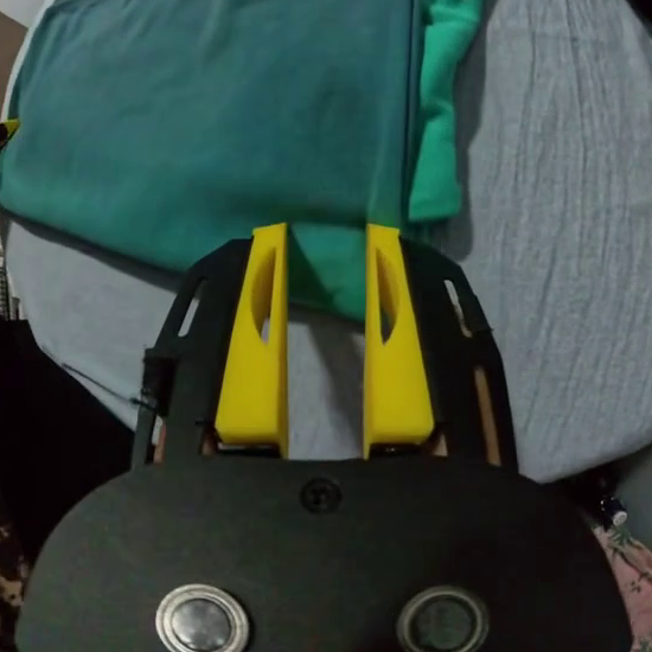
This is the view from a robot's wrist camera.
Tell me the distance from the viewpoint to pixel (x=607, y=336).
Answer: 0.148 m
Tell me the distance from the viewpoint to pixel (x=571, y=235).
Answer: 0.148 m
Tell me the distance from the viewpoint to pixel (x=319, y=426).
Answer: 0.206 m
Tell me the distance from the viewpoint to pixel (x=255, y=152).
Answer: 0.170 m
